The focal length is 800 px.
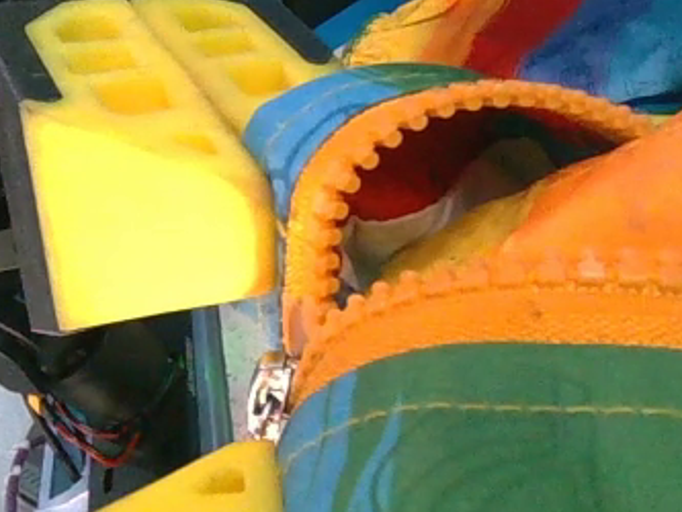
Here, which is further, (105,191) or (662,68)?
(662,68)

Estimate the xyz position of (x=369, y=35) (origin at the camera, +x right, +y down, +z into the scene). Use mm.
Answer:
(21, -163, 586)

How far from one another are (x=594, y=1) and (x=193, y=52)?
1.402ft

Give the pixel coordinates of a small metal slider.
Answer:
(269, 400)

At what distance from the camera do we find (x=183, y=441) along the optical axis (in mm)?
444

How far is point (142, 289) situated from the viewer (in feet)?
0.34

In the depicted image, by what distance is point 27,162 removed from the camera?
4.08 inches

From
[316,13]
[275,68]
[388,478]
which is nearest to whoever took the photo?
[388,478]

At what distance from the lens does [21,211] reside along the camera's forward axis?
0.12m

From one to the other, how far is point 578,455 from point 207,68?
0.270 feet

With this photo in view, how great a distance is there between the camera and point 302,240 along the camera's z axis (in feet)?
0.29

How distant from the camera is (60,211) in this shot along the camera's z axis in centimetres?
10.4

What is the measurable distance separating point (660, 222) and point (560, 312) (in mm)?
15

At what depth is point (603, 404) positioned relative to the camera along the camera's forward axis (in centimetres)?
6.5

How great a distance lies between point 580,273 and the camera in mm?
71

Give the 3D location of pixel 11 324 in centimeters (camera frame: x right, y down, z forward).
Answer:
(-15.6, 3.3, 37.4)

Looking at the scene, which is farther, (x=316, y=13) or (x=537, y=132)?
(x=316, y=13)

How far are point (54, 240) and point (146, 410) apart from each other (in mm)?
354
